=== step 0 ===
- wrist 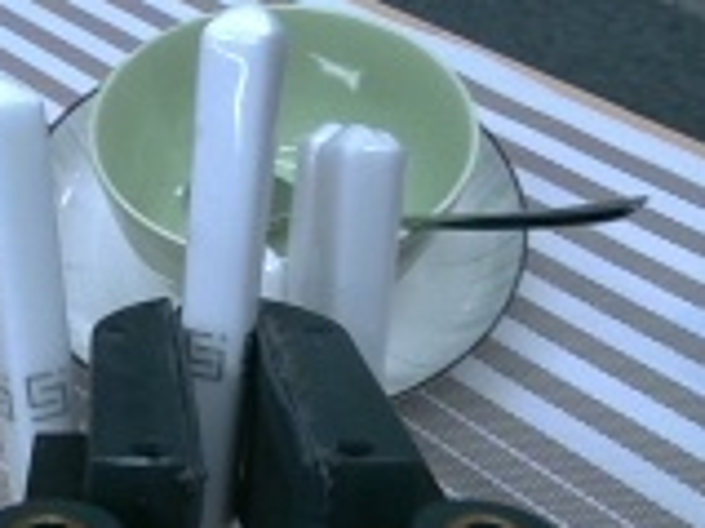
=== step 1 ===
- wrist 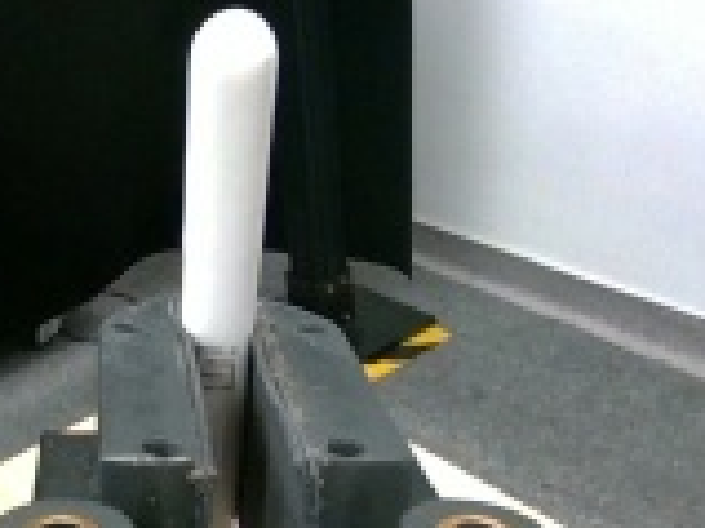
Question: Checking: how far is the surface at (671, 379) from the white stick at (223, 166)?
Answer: ~65.1 in

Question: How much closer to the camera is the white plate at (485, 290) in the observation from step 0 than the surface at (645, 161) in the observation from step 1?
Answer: 52.0 in

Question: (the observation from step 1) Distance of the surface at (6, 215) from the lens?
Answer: ~61.6 in

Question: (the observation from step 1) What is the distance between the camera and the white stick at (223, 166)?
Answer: ~3.6 in

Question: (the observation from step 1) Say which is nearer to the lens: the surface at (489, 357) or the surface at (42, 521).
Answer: The surface at (42, 521)

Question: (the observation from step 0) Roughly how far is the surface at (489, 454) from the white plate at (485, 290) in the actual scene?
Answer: ~2.1 in

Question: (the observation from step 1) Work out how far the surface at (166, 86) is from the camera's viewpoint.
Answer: ~66.3 in

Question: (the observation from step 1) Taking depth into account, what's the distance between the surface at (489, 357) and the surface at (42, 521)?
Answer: ~67.2 in

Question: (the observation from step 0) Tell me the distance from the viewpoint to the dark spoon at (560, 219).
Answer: ~9.4 in

